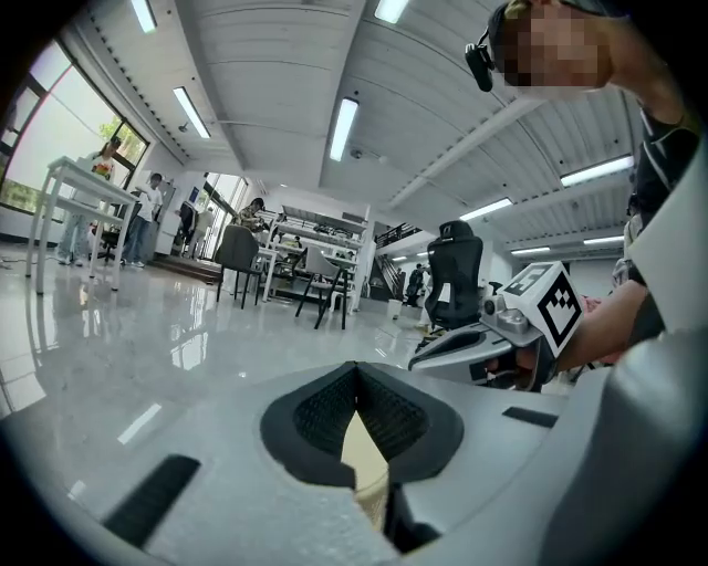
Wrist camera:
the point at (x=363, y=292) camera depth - 446.8 cm
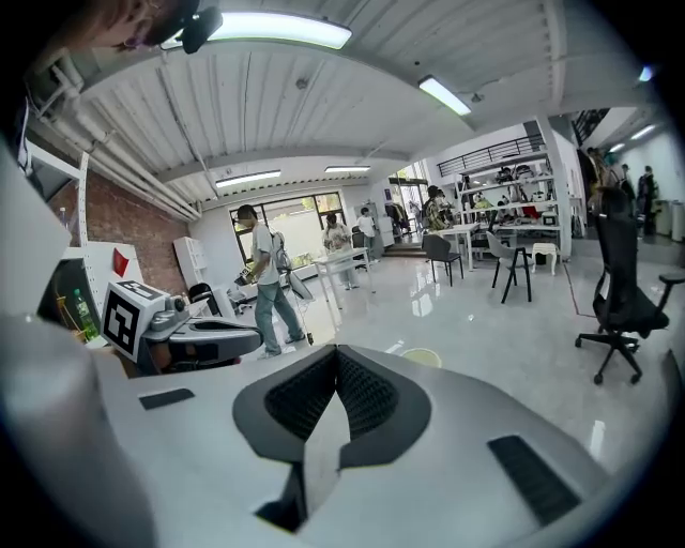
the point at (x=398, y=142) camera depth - 306.0 cm
